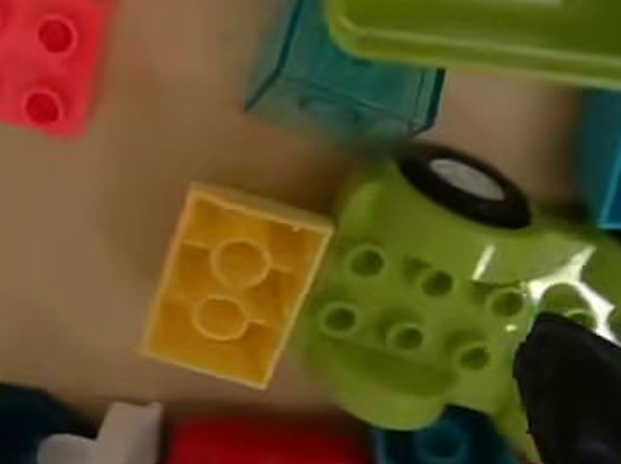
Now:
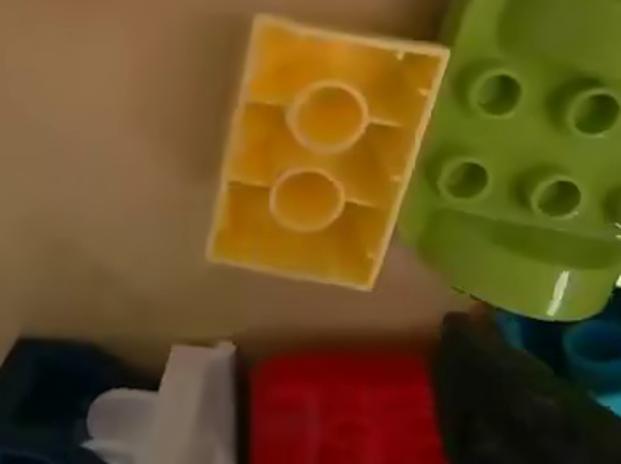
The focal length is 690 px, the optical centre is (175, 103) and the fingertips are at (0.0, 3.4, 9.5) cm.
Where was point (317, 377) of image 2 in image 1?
[225, 440]
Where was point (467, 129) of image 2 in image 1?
[344, 281]
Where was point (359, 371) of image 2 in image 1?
[257, 441]
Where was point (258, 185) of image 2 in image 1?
[184, 302]
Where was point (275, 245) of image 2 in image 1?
[194, 346]
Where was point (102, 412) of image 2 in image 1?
[50, 452]
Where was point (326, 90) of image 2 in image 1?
[240, 244]
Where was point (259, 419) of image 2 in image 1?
out of view
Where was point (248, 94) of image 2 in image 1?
[182, 239]
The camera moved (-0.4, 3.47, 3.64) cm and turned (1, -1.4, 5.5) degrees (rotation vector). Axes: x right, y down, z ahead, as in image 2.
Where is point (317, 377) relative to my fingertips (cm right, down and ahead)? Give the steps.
In image 1: (225, 440)
Lens distortion: small
With the camera's turn undone = (225, 440) rotated by (-1, 1.4, -5.5) degrees = (276, 449)
Shift in y = 449 - 377 = 72 px
Pixels from centre = 449 - 103 = 346 px
Depth = (focal length × move down - pixels from centre × move ahead) / shift = (690 × 3.47 - 346 × 3.64) / 72 = (2394.3 - 1259.44) / 72 = 1134.86 / 72 = 15.8 cm
Right of the camera = (x - centre x) × depth / focal length = (317 - 175) × 15.8 / 690 = 3.3 cm
Down from the camera = (y - centre y) × depth / focal length = (377 - 103) × 15.8 / 690 = 6.3 cm
From the fingertips = (right, down, depth) - fingertips = (3.3, 6.3, 15.8) - (0.0, 3.4, 9.5) = (3.3, 2.9, 6.3) cm
Between the fingers? no
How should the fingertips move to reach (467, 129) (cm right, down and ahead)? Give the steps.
In image 1: (344, 281)
Lens distortion: small
With the camera's turn undone = (344, 281) rotated by (-1, 1.4, -5.5) degrees = (380, 277)
Shift in y = 277 - 129 = 148 px
Pixels from centre = 277 - 103 = 174 px
Depth = (focal length × move down - pixels from centre × move ahead) / shift = (690 × 3.47 - 174 × 3.64) / 148 = (2394.3 - 633.36) / 148 = 1760.94 / 148 = 11.9 cm
Right of the camera = (x - centre x) × depth / focal length = (467 - 175) × 11.9 / 690 = 5.0 cm
Down from the camera = (y - centre y) × depth / focal length = (129 - 103) × 11.9 / 690 = 0.4 cm
From the fingertips = (right, down, depth) - fingertips = (5.0, 0.4, 11.9) - (0.0, 3.4, 9.5) = (5.0, -3.0, 2.4) cm
Between the fingers? no
